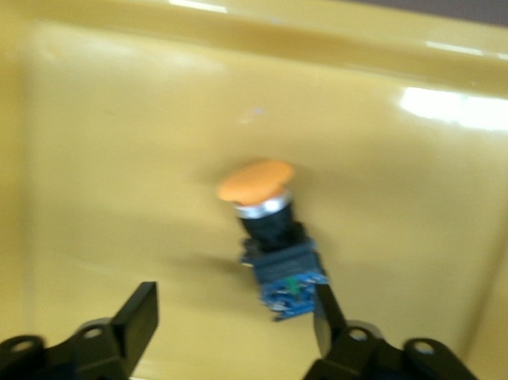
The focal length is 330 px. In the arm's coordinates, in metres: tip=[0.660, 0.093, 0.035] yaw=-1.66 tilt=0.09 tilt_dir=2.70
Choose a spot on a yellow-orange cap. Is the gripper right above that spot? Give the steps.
Yellow-orange cap: pixel (259, 182)
Spot straight below the gripper: (243, 261)
Offset right in the image ≈ 0.011 m
Offset up in the image ≈ 0.055 m
Image right, in the arm's axes = (cos(yaw), sin(yaw)) = (cos(-1.66), sin(-1.66)) = (-0.089, -0.996)
Image up, in the arm's axes = (-sin(yaw), cos(yaw)) = (0.996, -0.089)
Move = offset right · image right + offset up · image up = 0.011 · (-0.089, -0.996) + 0.055 · (0.996, -0.089) = (0.054, -0.016) m
New position = tip + move = (0.660, 0.093) + (0.054, -0.016) = (0.714, 0.077) m
Distance to move = √(0.054² + (-0.016)²) = 0.056 m
Lined up (within 0.02 m)? 0.056 ≥ 0.02, so no
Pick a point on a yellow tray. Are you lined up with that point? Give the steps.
Yellow tray: pixel (136, 85)
Spot straight below the gripper: (243, 261)
Offset right in the image ≈ -0.055 m
Offset up in the image ≈ 0.105 m
Image right, in the arm's axes = (cos(yaw), sin(yaw)) = (cos(-1.66), sin(-1.66)) = (-0.089, -0.996)
Image up, in the arm's axes = (-sin(yaw), cos(yaw)) = (0.996, -0.089)
Move = offset right · image right + offset up · image up = -0.055 · (-0.089, -0.996) + 0.105 · (0.996, -0.089) = (0.109, 0.045) m
New position = tip + move = (0.660, 0.093) + (0.109, 0.045) = (0.769, 0.138) m
Distance to move = √(0.109² + 0.045²) = 0.118 m
Lined up (within 0.02 m)? 0.118 ≥ 0.02, so no
